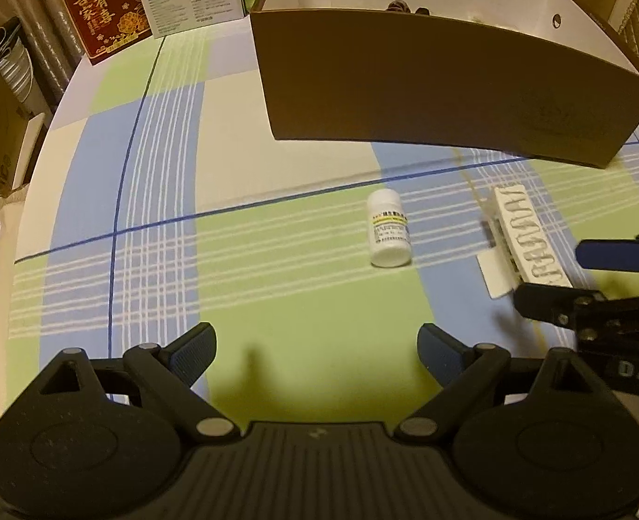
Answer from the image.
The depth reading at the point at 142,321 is 21.2 cm.
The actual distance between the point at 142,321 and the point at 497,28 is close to 29.8 cm.
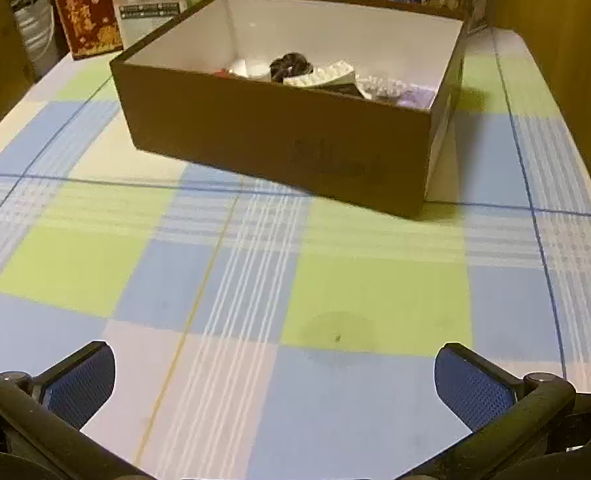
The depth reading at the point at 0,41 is 118.3 cm.
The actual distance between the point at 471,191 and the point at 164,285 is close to 30.3 cm.
